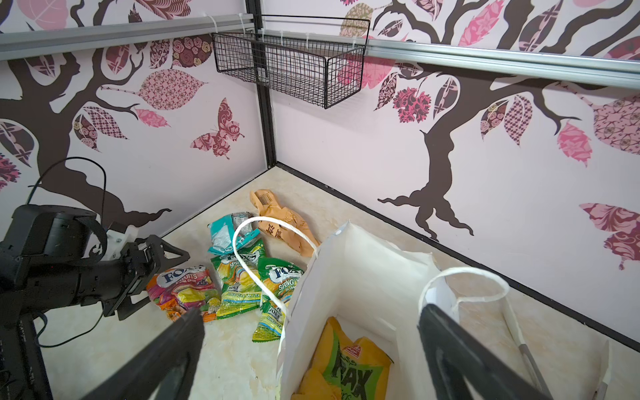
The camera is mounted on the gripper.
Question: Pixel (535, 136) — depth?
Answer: 423 mm

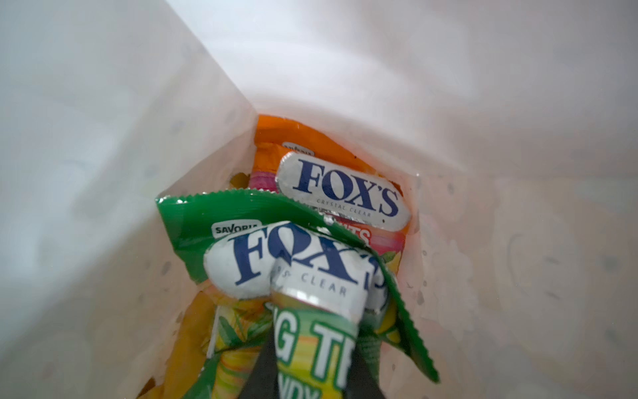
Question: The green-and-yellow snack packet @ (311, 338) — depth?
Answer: 62 mm

